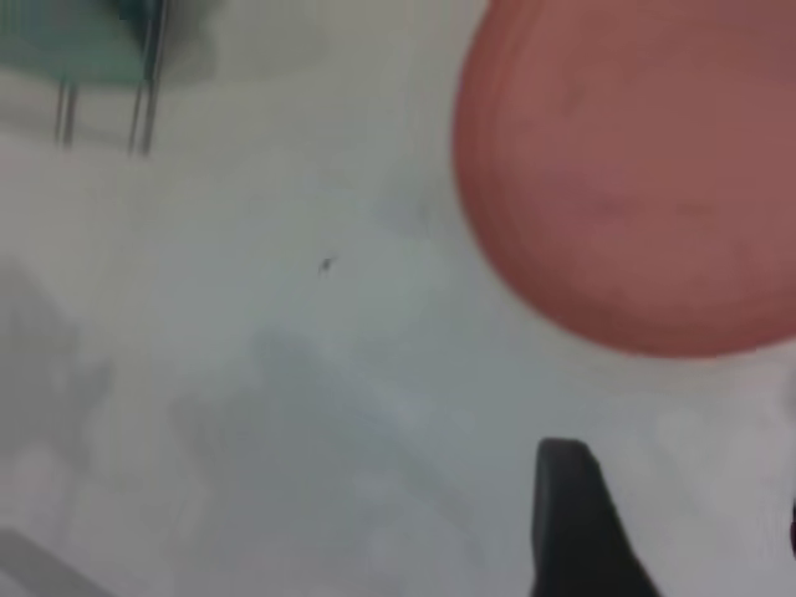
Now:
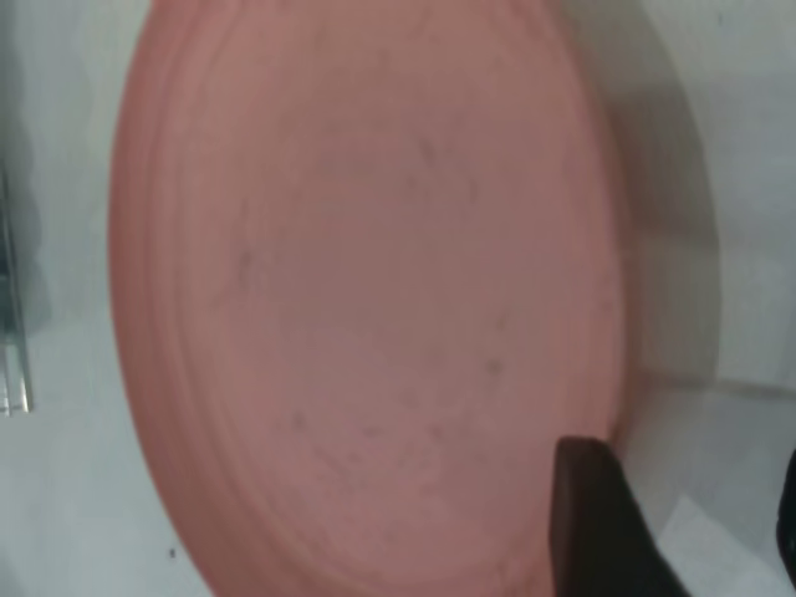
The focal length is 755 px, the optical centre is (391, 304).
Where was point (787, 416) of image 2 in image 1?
out of view
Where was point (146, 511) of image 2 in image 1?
[326, 239]
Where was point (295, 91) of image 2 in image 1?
out of view
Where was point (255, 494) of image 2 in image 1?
[489, 211]
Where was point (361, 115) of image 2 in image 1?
out of view
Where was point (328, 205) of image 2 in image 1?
[618, 34]
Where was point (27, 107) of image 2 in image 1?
out of view
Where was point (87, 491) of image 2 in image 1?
[247, 227]
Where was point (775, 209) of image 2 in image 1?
out of view
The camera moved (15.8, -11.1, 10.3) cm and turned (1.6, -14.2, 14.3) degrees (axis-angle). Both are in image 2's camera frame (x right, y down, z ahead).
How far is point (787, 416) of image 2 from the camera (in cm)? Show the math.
Match in image 1: out of view, so can't triangulate
Depth by eye ≈ 12.5 cm
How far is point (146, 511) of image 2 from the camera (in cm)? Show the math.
Match in image 1: (326, 239)
Lens distortion: small
Without the rotation = (326, 239) rotated by (-1.6, 14.2, -14.3) degrees = (501, 254)
Shift in x = 501 - 146 = 355 px
Pixels from centre = 501 - 391 = 110 px
Depth = (focal length * move right - pixels from centre * move ahead) / shift = (755 * 15.8 - 110 * 10.3) / 355 = (11929 - 1133) / 355 = 10796 / 355 = 30.4 cm
